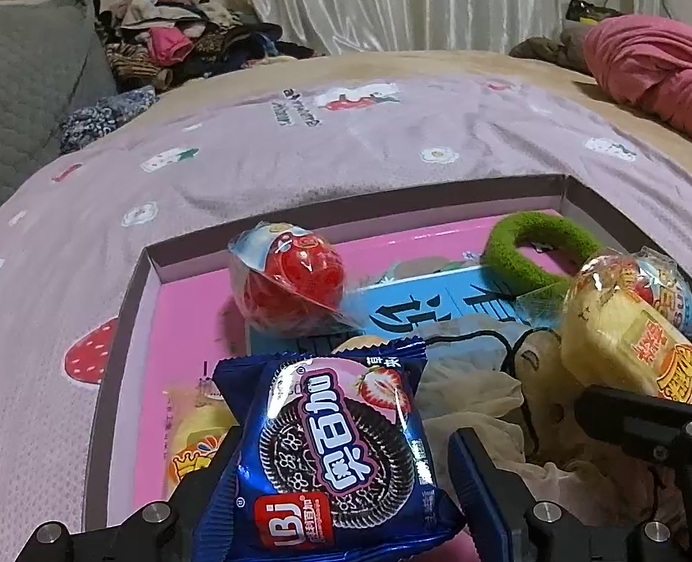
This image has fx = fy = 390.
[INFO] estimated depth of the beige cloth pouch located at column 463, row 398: 129 mm.
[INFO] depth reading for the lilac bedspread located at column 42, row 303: 242 mm.
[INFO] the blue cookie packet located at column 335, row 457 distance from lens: 92 mm.
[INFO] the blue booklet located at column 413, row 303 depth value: 206 mm.
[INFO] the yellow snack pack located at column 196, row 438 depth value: 125 mm.
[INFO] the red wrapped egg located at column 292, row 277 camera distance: 164 mm.
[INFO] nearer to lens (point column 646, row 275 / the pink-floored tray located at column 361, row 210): Point column 646, row 275.
